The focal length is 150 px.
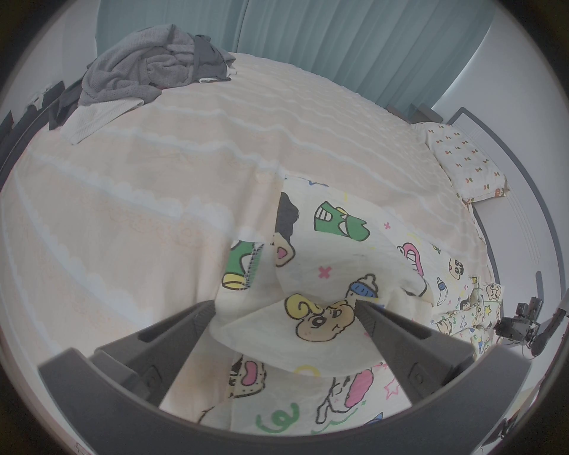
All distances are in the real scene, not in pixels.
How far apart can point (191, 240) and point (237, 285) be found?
44 millimetres

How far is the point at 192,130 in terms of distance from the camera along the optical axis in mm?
149

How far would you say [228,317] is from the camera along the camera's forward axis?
0.083 metres

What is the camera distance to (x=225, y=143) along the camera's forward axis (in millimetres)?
150

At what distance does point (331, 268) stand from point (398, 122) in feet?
3.400

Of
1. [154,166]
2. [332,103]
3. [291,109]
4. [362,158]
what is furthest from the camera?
[332,103]

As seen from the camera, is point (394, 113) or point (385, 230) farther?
point (394, 113)

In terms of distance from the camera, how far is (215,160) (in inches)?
5.29

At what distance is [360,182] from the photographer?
175 mm

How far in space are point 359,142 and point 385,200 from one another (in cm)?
14.9

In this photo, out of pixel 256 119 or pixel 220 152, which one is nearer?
pixel 220 152

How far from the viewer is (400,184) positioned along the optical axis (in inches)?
8.86

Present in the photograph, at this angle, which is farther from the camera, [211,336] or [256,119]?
[256,119]

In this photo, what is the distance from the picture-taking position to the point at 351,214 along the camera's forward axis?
0.143 m

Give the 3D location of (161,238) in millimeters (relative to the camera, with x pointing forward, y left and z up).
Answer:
(91, 86, -8)

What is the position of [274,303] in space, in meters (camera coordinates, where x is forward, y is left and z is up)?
(0.091, 0.006, -0.048)

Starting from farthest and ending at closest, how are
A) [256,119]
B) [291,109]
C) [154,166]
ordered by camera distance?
1. [291,109]
2. [256,119]
3. [154,166]

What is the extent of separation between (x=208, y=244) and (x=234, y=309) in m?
0.046

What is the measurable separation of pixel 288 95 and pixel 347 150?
212 mm

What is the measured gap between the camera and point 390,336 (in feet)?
0.181

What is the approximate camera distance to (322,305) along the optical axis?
92 millimetres

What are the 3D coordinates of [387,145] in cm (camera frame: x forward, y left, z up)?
(31.0, -25.7, 20.6)

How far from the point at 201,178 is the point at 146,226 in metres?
0.061
